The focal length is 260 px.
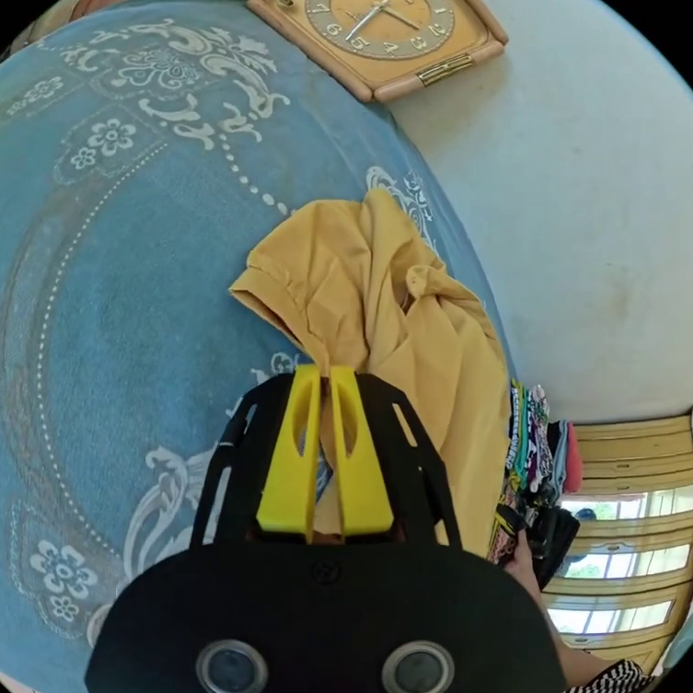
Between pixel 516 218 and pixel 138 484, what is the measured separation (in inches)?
37.27

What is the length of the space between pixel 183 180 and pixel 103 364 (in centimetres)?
14.2

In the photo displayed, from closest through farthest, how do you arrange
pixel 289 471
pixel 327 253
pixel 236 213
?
pixel 289 471 → pixel 236 213 → pixel 327 253

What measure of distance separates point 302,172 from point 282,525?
0.980 ft

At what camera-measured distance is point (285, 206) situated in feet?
0.719

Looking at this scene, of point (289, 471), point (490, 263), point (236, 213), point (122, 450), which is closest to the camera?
point (289, 471)

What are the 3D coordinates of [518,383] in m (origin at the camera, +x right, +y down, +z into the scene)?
(0.796, 0.147, 1.045)

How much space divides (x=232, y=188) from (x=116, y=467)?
0.216 m

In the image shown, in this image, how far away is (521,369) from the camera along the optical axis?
1.213 m

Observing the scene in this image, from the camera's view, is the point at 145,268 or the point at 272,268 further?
the point at 272,268

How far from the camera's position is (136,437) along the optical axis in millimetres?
108

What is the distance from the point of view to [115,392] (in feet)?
0.343

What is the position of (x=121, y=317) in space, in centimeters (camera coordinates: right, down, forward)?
(-12.7, -2.1, 11.3)

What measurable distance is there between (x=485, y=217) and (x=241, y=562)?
35.10 inches

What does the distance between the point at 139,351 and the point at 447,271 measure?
0.548 meters

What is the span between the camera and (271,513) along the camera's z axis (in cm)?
5.7

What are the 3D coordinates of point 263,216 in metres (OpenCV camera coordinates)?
(-0.067, -0.111, 0.199)

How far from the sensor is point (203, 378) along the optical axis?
146mm

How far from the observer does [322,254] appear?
9.71 inches

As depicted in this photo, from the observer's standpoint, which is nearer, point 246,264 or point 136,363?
point 136,363

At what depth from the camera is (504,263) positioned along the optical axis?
78.2 cm

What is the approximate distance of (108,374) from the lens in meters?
0.103
